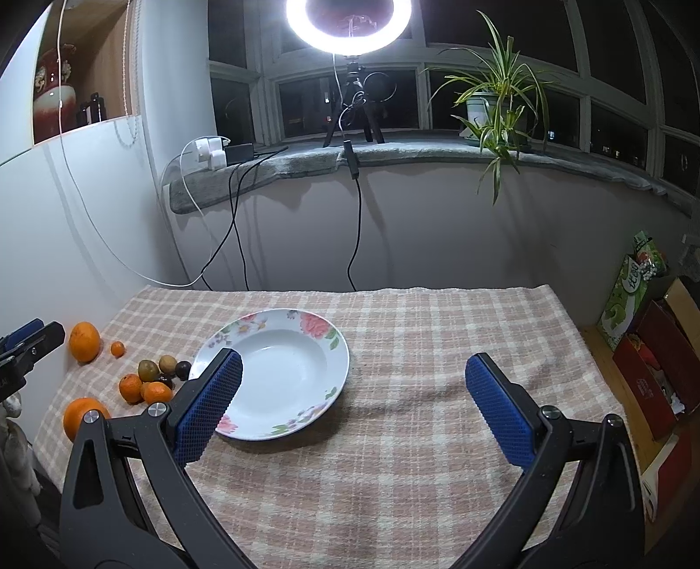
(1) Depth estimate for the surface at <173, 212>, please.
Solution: 20.8 inches
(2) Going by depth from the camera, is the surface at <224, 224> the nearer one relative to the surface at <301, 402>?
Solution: no
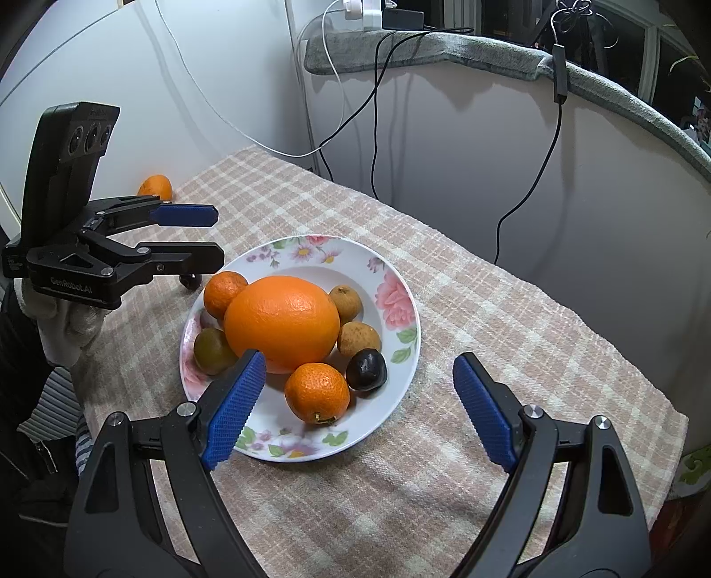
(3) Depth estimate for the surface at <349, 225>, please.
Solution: 11.3 inches
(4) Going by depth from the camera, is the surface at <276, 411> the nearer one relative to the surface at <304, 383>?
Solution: no
